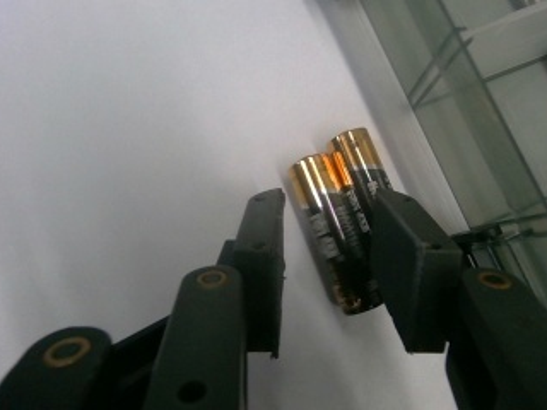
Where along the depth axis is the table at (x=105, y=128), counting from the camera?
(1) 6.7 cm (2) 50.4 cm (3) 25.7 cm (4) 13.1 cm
4
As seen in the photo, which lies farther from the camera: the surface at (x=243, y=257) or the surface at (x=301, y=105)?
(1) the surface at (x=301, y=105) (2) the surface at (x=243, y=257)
1
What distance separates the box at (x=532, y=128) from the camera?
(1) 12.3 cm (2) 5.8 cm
1
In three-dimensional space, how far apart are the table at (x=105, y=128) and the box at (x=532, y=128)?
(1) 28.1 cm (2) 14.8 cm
2
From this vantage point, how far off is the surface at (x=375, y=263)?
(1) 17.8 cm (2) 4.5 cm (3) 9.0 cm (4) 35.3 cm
3
